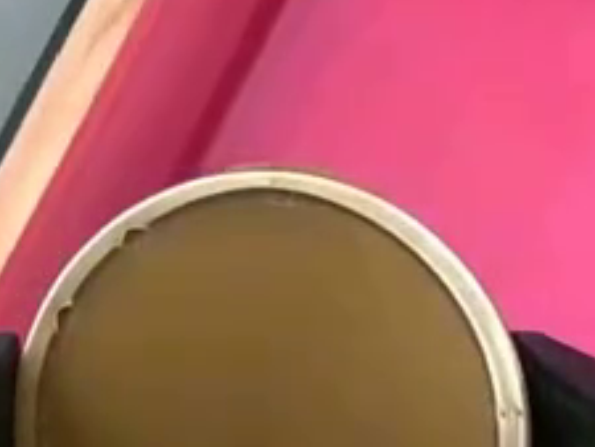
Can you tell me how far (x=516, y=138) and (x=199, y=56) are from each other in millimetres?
79

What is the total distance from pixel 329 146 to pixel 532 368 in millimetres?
119

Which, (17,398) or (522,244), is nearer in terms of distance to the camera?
(17,398)

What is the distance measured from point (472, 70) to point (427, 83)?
11 millimetres

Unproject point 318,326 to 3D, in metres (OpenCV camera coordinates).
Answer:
(0.002, 0.011, 0.093)

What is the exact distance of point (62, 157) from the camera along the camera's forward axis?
0.494 ft

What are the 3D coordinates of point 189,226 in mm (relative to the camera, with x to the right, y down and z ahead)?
(-12, 0, 94)

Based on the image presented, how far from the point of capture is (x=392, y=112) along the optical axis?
0.212 metres

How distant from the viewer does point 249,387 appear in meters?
0.093

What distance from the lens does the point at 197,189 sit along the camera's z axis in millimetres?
95

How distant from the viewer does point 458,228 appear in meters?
0.208

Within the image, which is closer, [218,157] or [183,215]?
[183,215]

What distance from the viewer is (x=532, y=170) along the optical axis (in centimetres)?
20.9

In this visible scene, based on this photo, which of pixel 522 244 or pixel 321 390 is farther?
pixel 522 244

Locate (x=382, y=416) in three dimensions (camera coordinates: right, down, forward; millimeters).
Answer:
(9, 20, 92)

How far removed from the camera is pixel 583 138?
0.686ft

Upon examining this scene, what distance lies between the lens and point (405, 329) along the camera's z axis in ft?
0.303

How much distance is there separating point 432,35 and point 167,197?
0.135m

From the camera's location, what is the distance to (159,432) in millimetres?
92

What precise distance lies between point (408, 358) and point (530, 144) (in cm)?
12.9

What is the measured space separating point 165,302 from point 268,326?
1.2 centimetres
